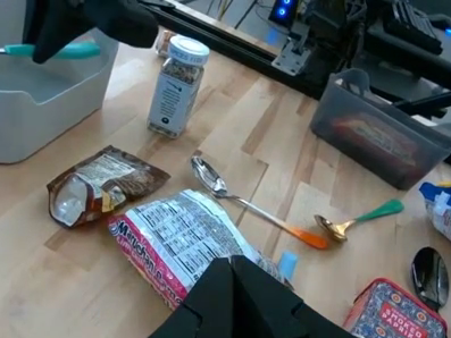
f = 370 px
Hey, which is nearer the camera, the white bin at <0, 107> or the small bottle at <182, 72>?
white bin
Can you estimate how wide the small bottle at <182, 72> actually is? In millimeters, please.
44
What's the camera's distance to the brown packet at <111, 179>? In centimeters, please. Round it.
35
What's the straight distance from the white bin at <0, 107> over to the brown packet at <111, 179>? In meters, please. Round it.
0.11
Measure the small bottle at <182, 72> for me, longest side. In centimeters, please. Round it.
11
